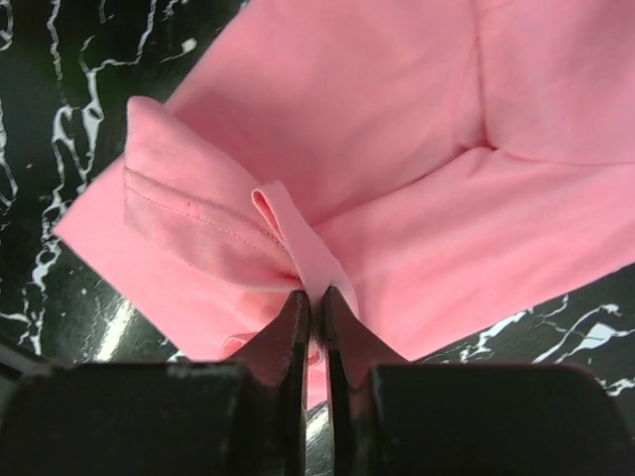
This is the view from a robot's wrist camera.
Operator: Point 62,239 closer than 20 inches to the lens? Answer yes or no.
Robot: yes
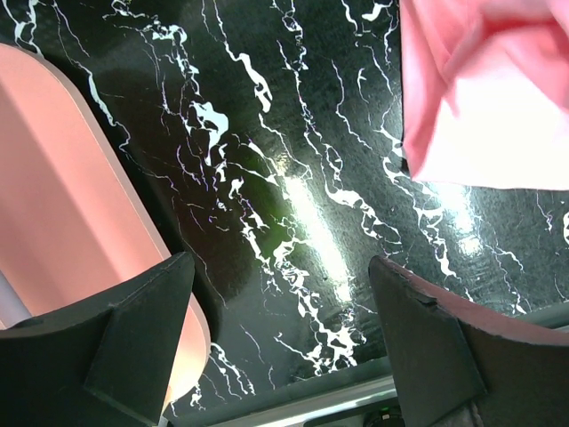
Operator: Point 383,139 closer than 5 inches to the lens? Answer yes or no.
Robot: no
